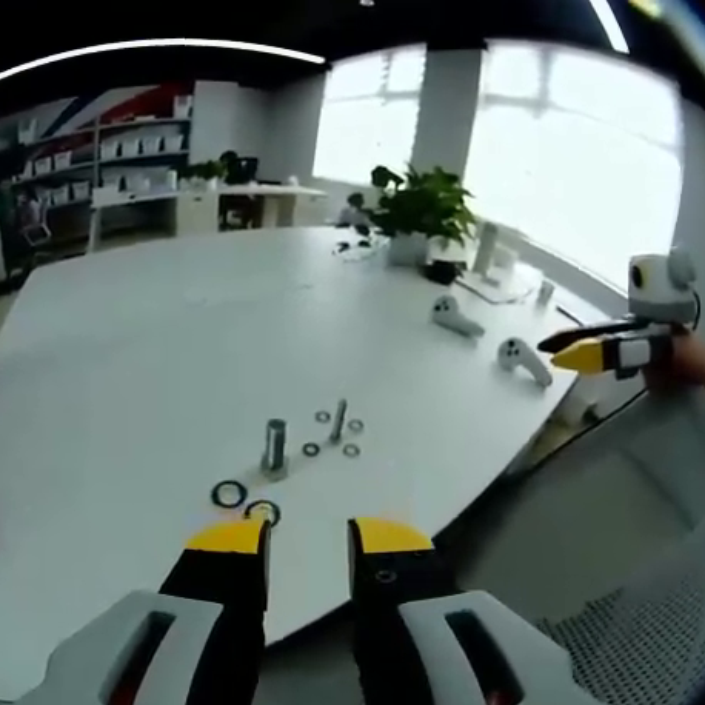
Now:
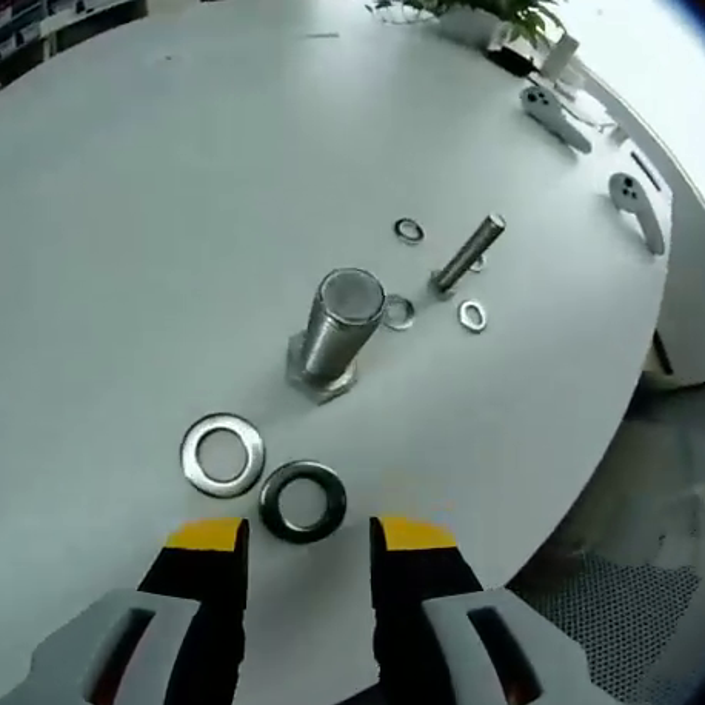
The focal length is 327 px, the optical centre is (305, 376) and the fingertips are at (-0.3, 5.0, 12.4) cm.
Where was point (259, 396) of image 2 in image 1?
[247, 476]
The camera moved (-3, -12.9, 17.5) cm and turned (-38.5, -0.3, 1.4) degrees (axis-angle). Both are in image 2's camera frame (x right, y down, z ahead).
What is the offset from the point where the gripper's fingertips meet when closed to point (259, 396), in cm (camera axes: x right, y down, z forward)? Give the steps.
In image 1: (247, 476)
Lens distortion: small
Without the rotation = (247, 476) rotated by (38.5, 0.3, -1.4) degrees = (247, 249)
Disparity in y = 249 − 396 = -147 px
Pixels from centre = 249 − 376 = -127 px
Depth = (focal length × move down − pixels from centre × move ahead) ÷ disparity = (327 × (-12.9) − (-127) × 17.5) ÷ (-147) = (-4218.3 − (-2222.5)) ÷ (-147) = -1995.8 ÷ (-147) = 13.6 cm
Right of the camera = (x − centre x) × depth ÷ focal length = (259 − 305) × 13.6 ÷ 327 = -1.9 cm
Down from the camera = (y − centre y) × depth ÷ focal length = (396 − 376) × 13.6 ÷ 327 = 0.8 cm
Offset = (right, down, depth) − fingertips = (-1.9, 0.8, 13.6) − (-0.3, 5.0, 12.4) = (-1.6, -4.2, 1.2) cm
Would closing now pinch that exact spot? no
